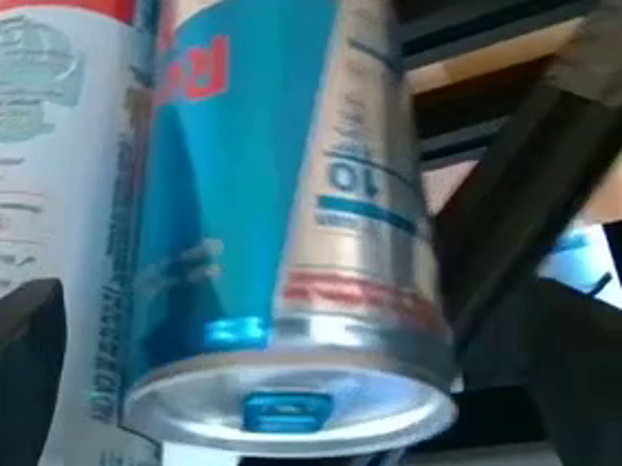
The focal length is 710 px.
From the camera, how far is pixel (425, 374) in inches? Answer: 4.3 inches
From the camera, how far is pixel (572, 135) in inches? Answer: 6.5 inches
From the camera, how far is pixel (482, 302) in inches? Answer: 6.1 inches
